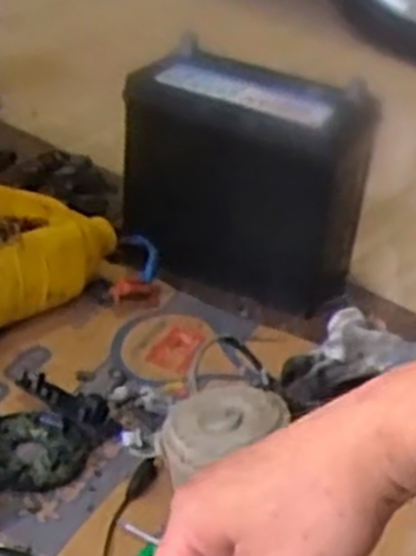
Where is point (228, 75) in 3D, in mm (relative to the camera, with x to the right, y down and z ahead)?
(21, -198, 985)

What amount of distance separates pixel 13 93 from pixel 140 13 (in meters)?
0.460

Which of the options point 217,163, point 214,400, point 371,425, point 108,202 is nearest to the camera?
point 371,425

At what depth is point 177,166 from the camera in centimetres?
97.8

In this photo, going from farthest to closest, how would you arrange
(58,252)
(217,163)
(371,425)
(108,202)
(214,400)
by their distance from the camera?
(108,202), (217,163), (58,252), (214,400), (371,425)

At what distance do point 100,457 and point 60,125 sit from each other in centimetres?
65.3

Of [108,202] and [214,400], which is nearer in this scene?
[214,400]

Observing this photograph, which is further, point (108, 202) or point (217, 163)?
point (108, 202)

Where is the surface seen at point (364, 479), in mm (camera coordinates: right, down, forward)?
(58, 74, 348)

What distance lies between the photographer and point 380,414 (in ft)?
1.148

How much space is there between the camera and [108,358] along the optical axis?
0.893 meters

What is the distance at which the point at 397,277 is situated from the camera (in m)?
1.101

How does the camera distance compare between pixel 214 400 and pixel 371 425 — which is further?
pixel 214 400

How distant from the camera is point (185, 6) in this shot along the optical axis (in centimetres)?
167.1

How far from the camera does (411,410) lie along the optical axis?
1.135ft

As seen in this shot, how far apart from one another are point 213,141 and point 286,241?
13.9 cm

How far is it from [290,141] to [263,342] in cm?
19.1

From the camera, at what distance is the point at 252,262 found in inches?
40.81

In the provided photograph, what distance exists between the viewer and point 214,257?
3.378 feet

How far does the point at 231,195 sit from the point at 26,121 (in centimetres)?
44.1

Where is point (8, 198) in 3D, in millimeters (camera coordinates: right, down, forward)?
(-192, -75, 947)

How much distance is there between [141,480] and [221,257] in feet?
1.112

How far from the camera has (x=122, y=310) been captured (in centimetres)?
94.6
